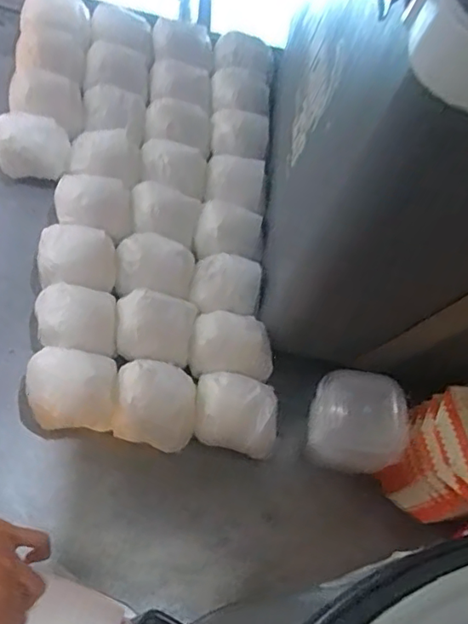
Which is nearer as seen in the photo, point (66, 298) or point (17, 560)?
point (17, 560)

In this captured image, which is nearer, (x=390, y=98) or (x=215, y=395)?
(x=390, y=98)

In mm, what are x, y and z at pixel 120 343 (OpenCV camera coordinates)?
(-114, 33, 549)

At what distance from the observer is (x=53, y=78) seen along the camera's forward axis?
26.90 inches

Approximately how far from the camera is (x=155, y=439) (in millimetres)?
517

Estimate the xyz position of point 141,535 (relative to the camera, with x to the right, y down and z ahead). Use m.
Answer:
(-0.087, 0.213, 0.498)

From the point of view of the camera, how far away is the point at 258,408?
0.540 m

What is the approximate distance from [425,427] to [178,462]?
0.234 metres

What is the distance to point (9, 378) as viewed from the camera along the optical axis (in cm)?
52.4

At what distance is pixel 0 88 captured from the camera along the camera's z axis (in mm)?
729

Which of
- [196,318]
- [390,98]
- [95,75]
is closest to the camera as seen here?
[390,98]

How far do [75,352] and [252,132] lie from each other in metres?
0.402

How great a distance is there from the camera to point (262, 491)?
543 millimetres

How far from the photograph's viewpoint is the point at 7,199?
638 millimetres

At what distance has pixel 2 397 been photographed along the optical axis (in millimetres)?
515

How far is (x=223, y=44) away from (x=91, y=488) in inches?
26.40

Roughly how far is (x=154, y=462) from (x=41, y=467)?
0.359ft

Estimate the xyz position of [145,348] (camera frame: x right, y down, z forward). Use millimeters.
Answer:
(-89, 38, 554)

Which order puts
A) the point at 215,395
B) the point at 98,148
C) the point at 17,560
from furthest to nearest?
1. the point at 98,148
2. the point at 215,395
3. the point at 17,560

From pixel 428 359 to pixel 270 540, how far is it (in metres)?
0.240

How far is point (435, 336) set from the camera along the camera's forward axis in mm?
557

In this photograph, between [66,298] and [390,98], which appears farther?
[66,298]

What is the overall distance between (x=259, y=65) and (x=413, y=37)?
475 millimetres
